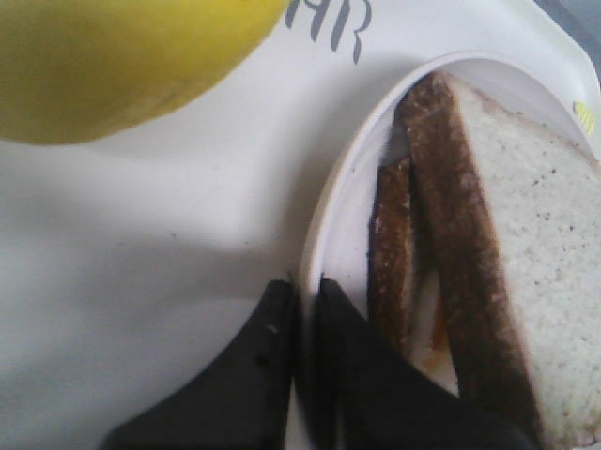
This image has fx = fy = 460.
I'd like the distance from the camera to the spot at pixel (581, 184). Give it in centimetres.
Its depth is about 18 centimeters.
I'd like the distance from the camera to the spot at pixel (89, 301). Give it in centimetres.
Its depth is about 11 centimeters.
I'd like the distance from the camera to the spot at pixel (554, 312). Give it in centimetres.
Its depth is about 14 centimeters.
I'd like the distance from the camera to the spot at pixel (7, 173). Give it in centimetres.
Its depth is about 10 centimeters.
